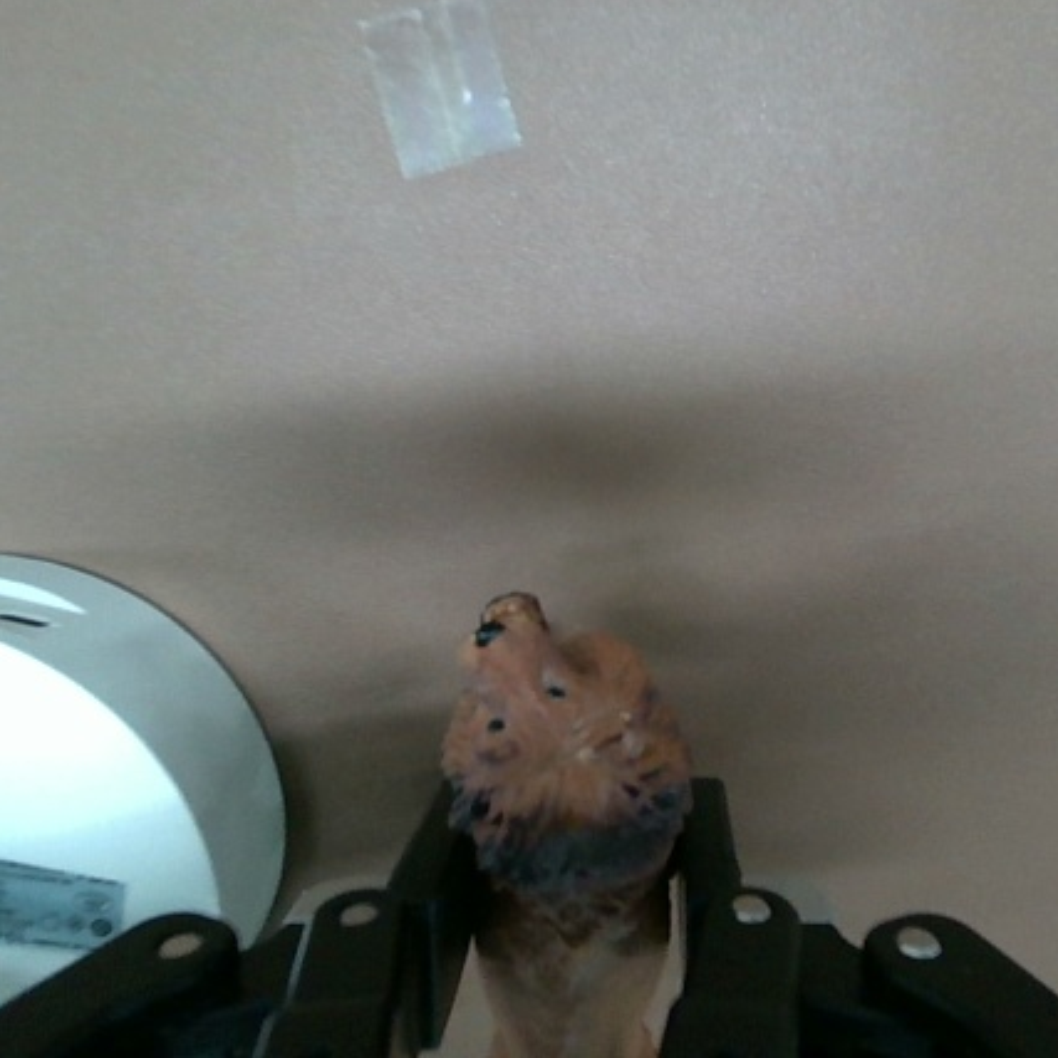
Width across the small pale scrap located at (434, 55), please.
The physical width of the small pale scrap located at (434, 55) comes out to 2.3 centimeters.
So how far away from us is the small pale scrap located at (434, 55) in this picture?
Relative to the camera, the small pale scrap located at (434, 55) sits at a depth of 18.1 centimeters.
